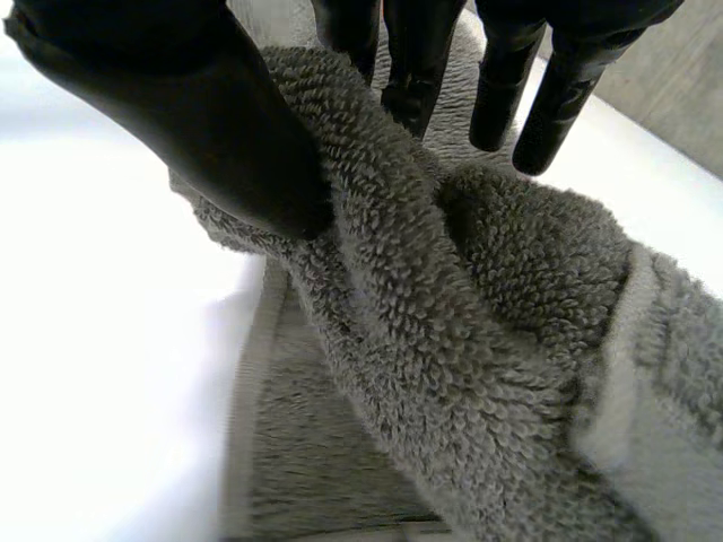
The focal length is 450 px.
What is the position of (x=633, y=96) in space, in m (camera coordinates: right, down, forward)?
(0.401, -0.249, 0.642)

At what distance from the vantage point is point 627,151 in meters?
0.563

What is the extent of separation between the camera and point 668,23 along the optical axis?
59.2 centimetres

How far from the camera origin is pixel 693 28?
0.574m

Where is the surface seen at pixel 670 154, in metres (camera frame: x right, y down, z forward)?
(0.423, -0.153, 0.596)

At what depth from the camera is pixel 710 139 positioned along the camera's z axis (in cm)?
58.2

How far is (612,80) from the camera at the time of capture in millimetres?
659

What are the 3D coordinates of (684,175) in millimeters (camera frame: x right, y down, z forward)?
(416, -117, 561)

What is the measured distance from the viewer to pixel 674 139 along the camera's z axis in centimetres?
61.2

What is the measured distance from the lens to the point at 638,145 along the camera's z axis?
0.587m

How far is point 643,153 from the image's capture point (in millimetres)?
575

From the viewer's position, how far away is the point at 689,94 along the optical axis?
590 mm
